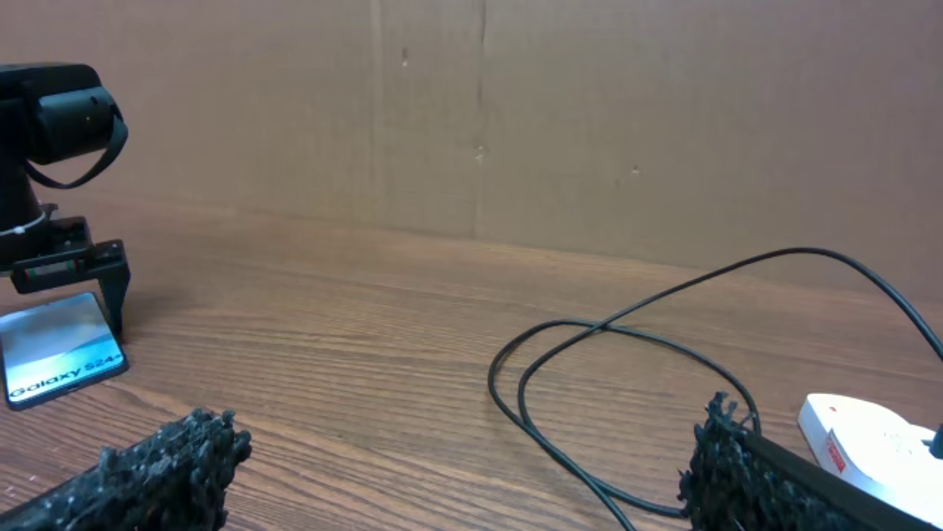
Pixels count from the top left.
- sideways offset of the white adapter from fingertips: Right 0.252 meters.
